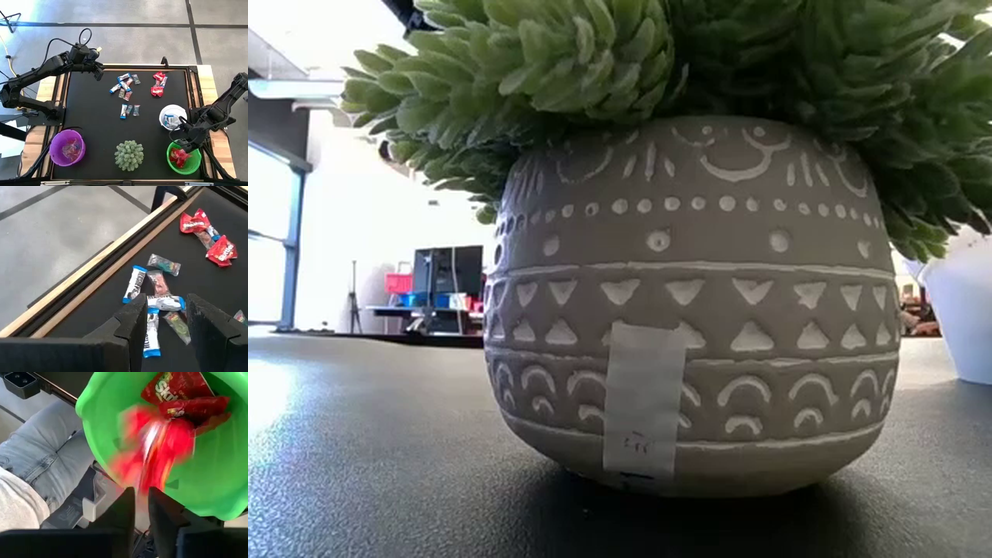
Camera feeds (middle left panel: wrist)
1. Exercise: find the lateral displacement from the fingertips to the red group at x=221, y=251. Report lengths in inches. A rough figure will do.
Right 7 in.
